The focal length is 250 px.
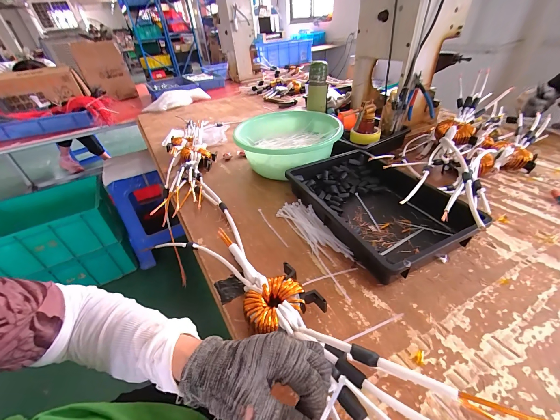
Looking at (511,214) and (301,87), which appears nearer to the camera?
(511,214)

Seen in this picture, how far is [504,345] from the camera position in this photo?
0.33 meters

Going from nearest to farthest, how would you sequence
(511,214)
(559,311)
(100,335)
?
1. (100,335)
2. (559,311)
3. (511,214)

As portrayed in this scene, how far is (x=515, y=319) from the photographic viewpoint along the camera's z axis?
358 mm

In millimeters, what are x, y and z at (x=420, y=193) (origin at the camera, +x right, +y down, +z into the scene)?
(304, -36, 533)

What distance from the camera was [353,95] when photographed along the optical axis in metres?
1.02

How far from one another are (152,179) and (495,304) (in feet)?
4.39

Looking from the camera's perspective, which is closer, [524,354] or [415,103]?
[524,354]

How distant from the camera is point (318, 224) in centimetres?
53.4

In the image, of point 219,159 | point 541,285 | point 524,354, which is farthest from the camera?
point 219,159

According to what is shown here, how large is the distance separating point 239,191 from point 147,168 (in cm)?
76.5

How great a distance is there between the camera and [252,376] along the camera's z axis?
0.20 meters

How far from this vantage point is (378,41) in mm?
879

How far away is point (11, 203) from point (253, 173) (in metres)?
1.48

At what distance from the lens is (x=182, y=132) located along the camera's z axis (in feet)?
3.34

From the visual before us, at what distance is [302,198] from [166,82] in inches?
61.40

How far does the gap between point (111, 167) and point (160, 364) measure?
1318mm

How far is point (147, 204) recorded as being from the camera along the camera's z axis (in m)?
1.74

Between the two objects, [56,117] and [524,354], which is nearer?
[524,354]

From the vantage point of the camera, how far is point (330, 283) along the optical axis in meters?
0.43

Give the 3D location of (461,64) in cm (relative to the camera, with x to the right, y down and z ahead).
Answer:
(61.1, -49.0, 82.9)

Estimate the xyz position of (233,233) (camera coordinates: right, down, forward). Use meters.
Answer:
(-0.101, 0.052, 0.536)

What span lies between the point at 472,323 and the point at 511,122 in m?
0.88
